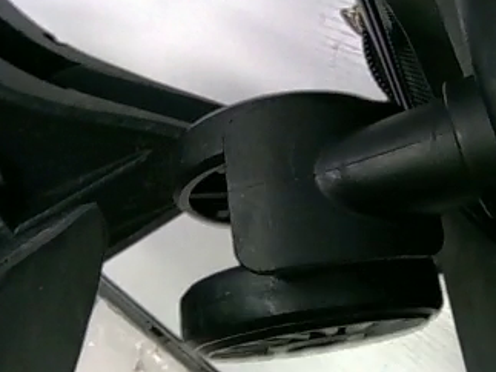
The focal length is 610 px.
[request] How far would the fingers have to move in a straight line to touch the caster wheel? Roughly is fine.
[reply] 4 centimeters
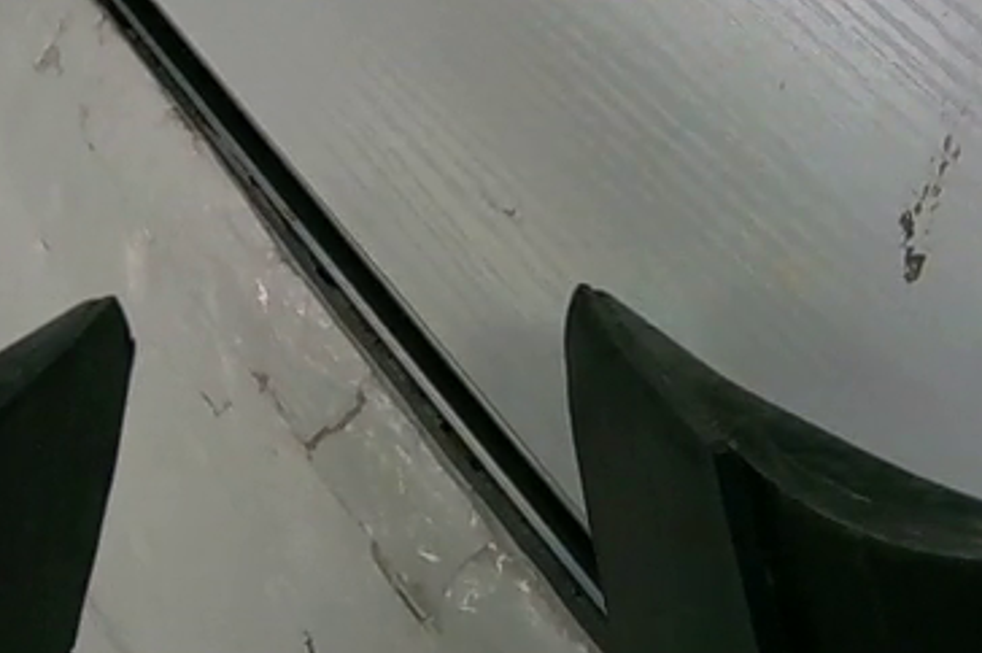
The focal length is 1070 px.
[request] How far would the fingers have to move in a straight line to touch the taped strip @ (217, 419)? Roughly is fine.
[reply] 8 centimeters
